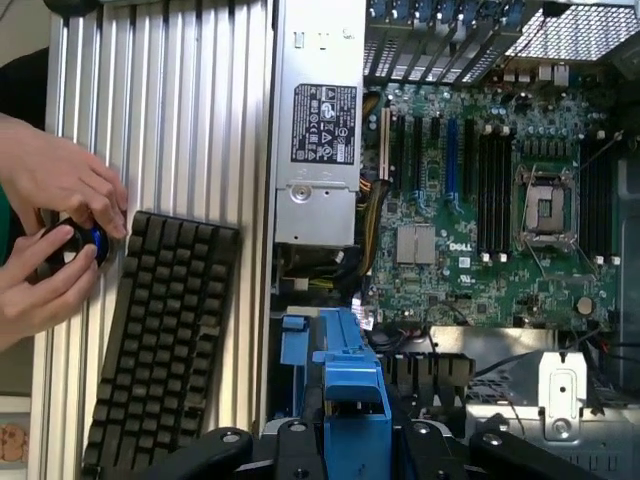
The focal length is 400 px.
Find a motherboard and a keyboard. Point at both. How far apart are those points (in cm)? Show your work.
Motherboard: pixel (498, 232), depth ~ 46.3 cm
Keyboard: pixel (172, 304), depth ~ 44.0 cm
Difference across the image ~ 38.5 cm
Depth difference = 46.3 - 44.0 = 2.3 cm
Distance = sqrt(difference across the image**2 + depth difference**2) = sqrt(38.5**2 + 2.3**2) = 38.6 cm
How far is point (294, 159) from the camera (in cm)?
31.3
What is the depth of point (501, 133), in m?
0.457
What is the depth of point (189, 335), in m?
0.437
